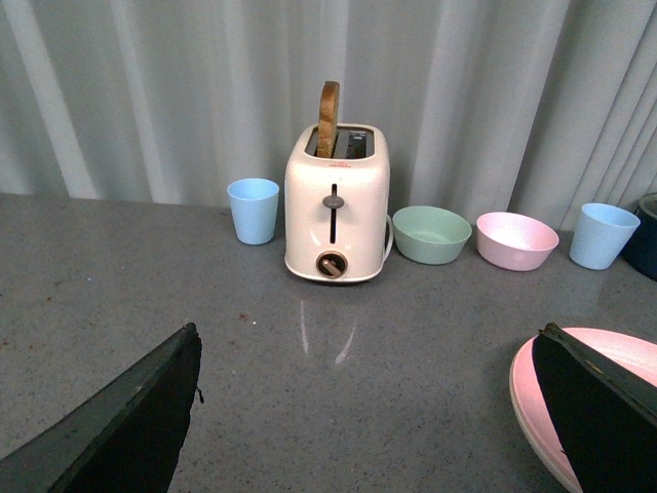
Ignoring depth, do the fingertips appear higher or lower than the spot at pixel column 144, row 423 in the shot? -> higher
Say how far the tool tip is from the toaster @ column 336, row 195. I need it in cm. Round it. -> 37 centimeters
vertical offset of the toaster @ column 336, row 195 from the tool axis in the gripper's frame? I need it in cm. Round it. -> 11 centimeters down
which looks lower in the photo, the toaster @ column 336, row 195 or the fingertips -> the fingertips
